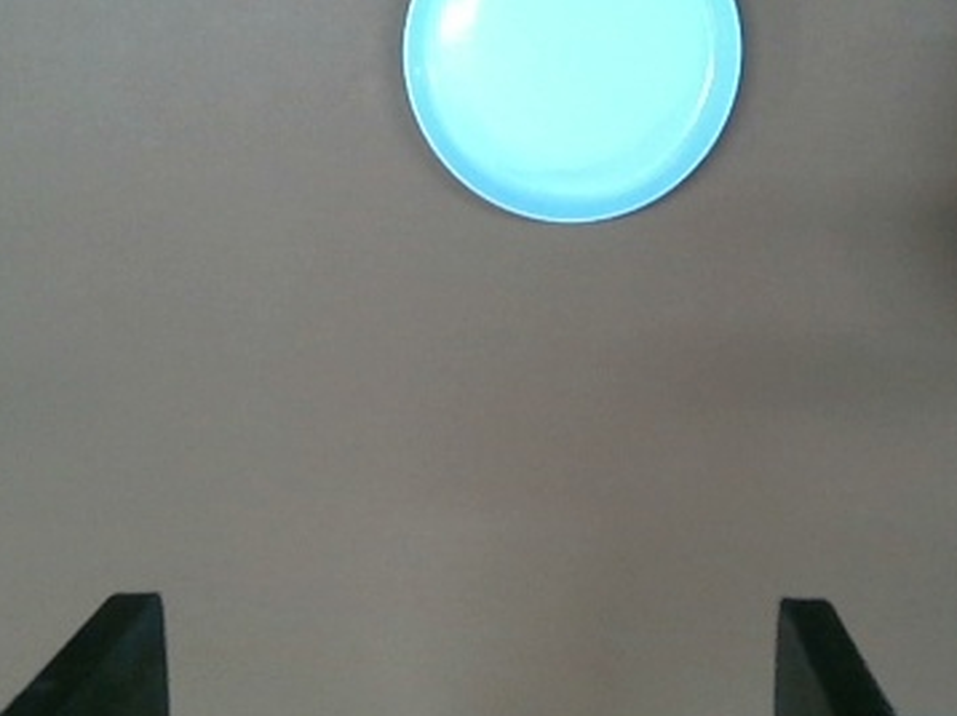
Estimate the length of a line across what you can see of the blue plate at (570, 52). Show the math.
Real size: about 18.5 cm
Edge pixels: (404, 50), (739, 50)
Size in the image = 739 - 404 = 335 px
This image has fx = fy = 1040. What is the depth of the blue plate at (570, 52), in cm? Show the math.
Depth = focal length * real size / size in the image = 1040 * 18.5 / 335 = 57.4 cm
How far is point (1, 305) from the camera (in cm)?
63.1
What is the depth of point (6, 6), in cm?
60.0
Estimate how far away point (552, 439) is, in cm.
62.9
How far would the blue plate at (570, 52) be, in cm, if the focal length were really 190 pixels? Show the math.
Depth = focal length * real size / size in the image = 190 * 18.5 / 335 = 10.5 cm
